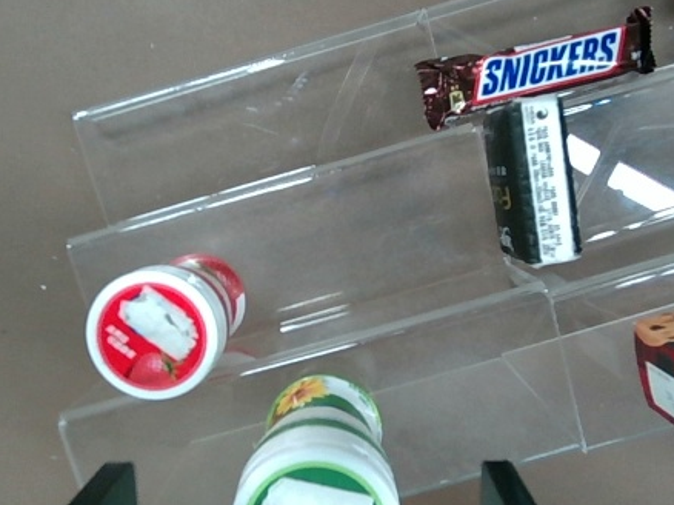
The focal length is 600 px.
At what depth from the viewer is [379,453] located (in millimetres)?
199

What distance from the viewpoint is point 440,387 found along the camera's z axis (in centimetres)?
26.7

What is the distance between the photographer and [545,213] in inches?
10.47

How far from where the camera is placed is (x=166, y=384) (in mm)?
245

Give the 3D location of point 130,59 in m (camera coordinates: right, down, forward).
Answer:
(-0.138, -0.129, 0.400)

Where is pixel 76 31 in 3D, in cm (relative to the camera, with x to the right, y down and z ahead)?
(-17.4, -14.7, 39.9)

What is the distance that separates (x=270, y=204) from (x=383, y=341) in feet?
0.349

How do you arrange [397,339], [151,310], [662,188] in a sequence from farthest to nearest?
1. [662,188]
2. [397,339]
3. [151,310]

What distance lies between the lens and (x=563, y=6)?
0.392 meters

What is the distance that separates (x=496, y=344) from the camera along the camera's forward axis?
26.5cm

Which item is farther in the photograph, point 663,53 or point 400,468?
point 663,53

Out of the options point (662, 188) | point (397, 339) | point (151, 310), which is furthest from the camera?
point (662, 188)

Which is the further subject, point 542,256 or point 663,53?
point 663,53

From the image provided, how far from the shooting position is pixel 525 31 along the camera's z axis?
394 mm

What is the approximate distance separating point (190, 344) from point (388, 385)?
0.295 ft

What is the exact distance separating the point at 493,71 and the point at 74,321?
1.065ft

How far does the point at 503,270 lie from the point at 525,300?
0.048 metres

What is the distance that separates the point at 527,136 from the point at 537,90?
0.354 ft

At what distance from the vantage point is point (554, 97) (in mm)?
260

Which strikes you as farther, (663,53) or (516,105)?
(663,53)

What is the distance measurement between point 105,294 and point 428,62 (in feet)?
0.771

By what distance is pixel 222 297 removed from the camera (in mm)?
267

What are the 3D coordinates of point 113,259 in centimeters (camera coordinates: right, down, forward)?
(-12.2, 0.4, 32.4)
